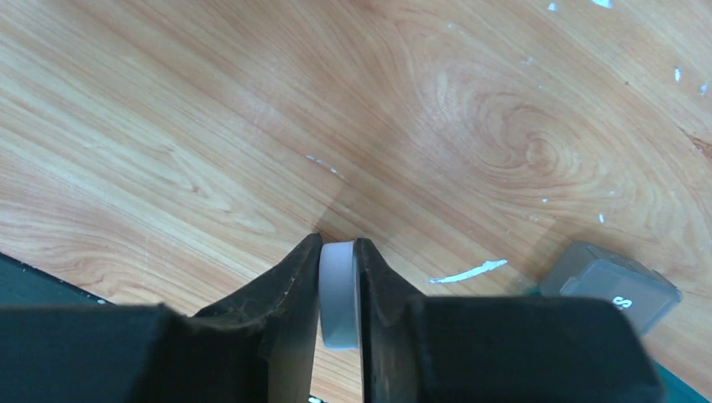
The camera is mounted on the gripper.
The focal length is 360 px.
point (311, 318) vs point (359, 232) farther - point (359, 232)
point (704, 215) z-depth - 13.8 centimetres
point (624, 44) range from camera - 11.3 centimetres
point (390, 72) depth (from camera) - 12.0 centimetres
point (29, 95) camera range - 12.9 centimetres
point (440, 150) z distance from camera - 13.2 centimetres
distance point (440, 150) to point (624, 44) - 6.5 centimetres
